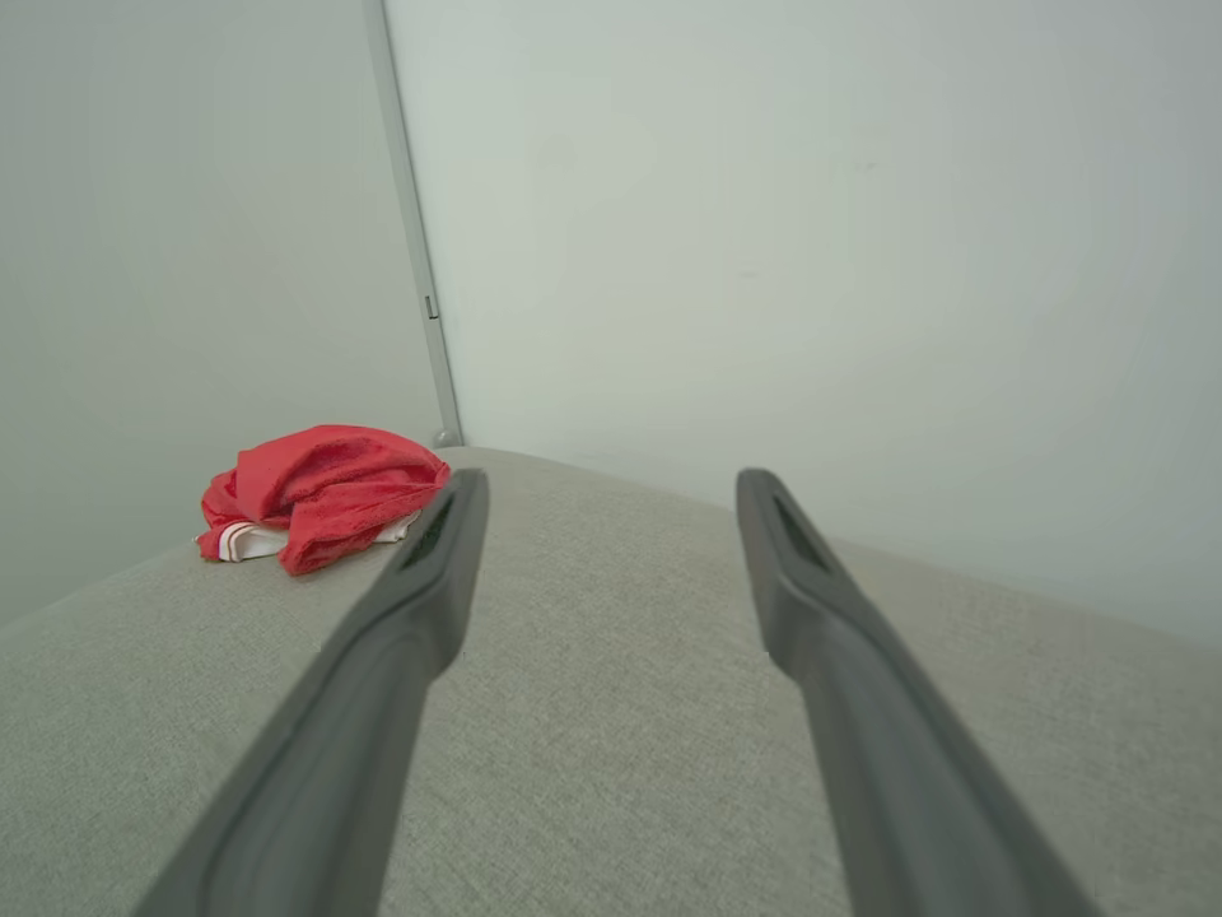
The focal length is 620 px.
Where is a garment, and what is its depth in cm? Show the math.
Position in the image: (320, 494)
Endpoints: (196, 540), (435, 455)
Size in the image = sqrt((435 - 196)^2 + (540 - 455)^2) = 254 px
Actual size ≈ 19.4 cm
Distance = focal length * actual size / size in the image = 620 * 19.4 / 254 = 47.4 cm
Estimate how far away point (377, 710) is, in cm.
6.8
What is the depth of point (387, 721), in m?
0.069
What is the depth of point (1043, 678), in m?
0.301
